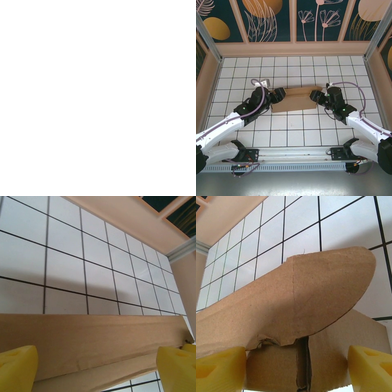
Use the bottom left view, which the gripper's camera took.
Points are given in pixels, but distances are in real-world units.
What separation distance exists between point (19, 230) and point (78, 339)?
295 millimetres

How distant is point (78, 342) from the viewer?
14.1 centimetres

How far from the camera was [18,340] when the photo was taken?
116 mm

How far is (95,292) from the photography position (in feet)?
1.303

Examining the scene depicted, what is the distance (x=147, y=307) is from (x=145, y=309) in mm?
18

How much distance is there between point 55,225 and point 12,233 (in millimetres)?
117

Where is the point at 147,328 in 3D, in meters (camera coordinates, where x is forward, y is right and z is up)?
(0.200, 0.061, -0.042)

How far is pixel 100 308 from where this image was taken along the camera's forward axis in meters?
0.385

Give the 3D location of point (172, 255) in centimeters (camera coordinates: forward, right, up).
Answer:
(81.6, 37.5, 19.6)

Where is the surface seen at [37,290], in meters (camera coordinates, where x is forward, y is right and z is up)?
(0.304, -0.115, 0.006)

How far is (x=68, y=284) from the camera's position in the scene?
1.166 ft

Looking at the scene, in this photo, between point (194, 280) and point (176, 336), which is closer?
point (176, 336)

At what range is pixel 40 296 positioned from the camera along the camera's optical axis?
30.4 cm

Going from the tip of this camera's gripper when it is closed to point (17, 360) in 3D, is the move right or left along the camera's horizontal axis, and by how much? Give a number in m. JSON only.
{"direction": "left", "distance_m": 0.036}

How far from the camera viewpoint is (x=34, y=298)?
0.294 m

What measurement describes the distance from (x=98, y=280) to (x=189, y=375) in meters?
0.362

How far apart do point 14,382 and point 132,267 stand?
1.698ft

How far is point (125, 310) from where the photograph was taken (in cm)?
44.0

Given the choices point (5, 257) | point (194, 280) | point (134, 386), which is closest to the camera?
point (5, 257)

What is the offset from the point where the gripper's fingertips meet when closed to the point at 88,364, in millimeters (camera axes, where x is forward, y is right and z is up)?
(43, -8, -26)

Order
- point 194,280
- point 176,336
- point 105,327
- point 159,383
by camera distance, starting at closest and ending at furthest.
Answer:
point 105,327
point 176,336
point 159,383
point 194,280

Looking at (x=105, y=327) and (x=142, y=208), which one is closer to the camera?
(x=105, y=327)

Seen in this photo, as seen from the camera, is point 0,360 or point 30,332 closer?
point 0,360

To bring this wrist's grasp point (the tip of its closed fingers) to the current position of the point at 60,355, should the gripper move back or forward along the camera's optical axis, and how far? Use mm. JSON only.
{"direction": "forward", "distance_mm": 34}

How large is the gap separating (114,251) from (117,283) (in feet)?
0.394

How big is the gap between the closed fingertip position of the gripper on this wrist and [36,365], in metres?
0.037

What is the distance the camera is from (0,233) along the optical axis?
0.303 meters
